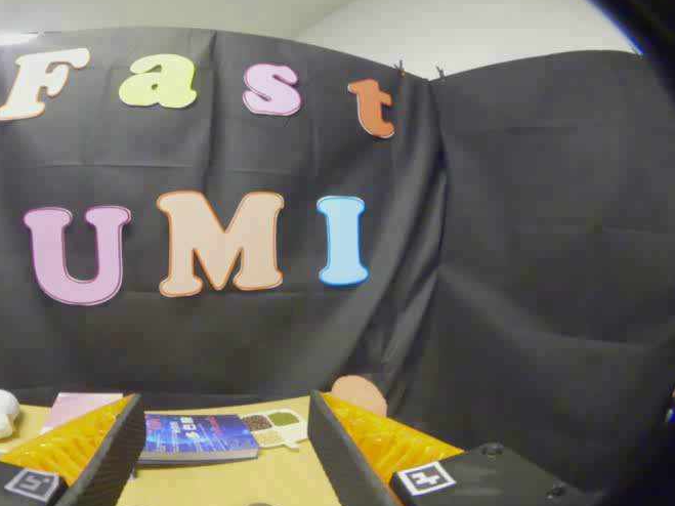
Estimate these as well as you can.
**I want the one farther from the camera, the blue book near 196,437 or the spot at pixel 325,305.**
The spot at pixel 325,305 is the more distant one.

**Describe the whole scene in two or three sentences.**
A two-fingered gripper with orange inner pads reaches over a yellow tabletop that holds a few items. Behind the table hangs a large black cloth decorated with colourful cut-out letters. A pale wall or ceiling shows above the cloth.

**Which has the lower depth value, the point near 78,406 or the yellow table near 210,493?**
The yellow table, it seems.

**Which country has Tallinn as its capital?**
Estonia

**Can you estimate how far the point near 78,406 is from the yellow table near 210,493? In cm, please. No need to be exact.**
I get 35 centimetres.

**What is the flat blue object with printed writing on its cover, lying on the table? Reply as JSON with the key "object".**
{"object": "book"}

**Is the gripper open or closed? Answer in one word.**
Open

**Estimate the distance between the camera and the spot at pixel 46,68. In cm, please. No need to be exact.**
Depth: 60 centimetres.

